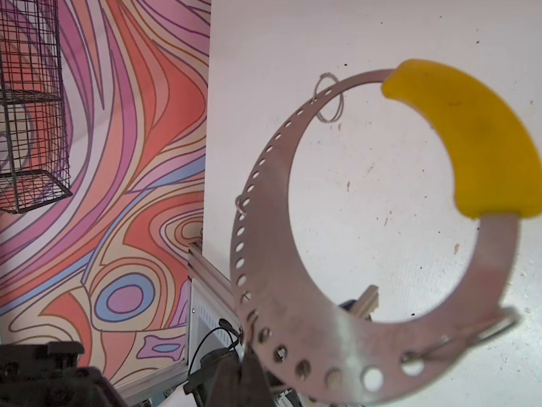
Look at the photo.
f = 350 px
(1) Find the distance between pixel (109, 134) and pixel (246, 377).
A. 23 inches B. 14 inches C. 39 inches D. 67 inches
Solution: A
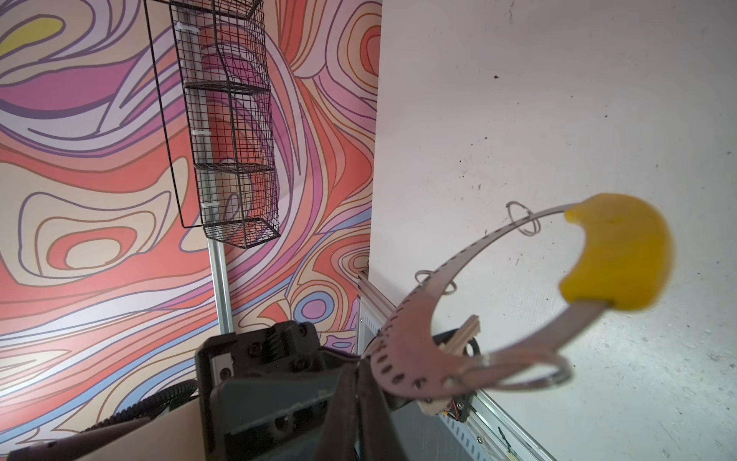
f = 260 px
(2) Find the distance between pixel (262, 420) and pixel (185, 335).
A. 11 inches B. 24 inches
Solution: B
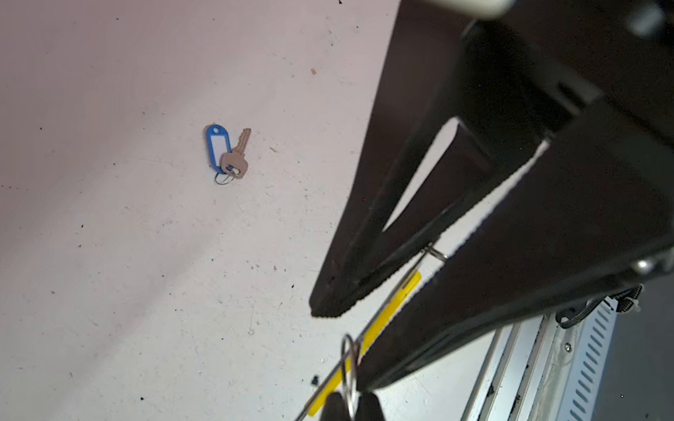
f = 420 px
(3) Find the distance between the blue-tagged key at (222, 146) and pixel (559, 151).
A. 15 inches B. 22 inches
Solution: A
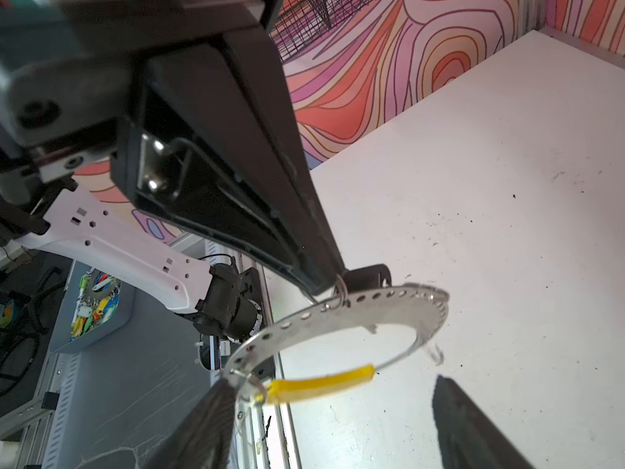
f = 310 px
(4) Find the distance between pixel (90, 112) and pixel (481, 418).
A. 5 inches B. 2 inches
Solution: A
